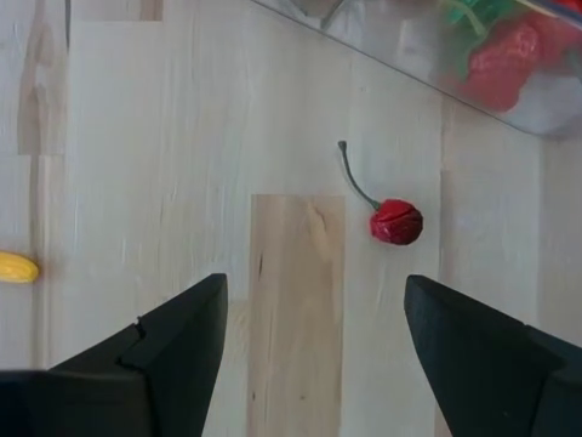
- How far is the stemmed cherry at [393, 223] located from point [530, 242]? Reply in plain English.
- About 7.0 cm apart.
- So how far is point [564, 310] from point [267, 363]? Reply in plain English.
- ~14.0 cm
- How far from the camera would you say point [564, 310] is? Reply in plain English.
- Roughly 18.3 cm from the viewpoint.
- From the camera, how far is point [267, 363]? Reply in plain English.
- Approximately 18.0 cm.
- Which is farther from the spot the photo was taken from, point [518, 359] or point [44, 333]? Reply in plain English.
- Point [44, 333] is further away.
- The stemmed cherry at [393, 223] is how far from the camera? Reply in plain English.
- About 16.7 cm.
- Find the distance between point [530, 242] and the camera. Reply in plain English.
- About 18.3 cm.
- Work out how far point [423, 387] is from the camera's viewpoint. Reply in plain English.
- 18.2 cm, roughly.
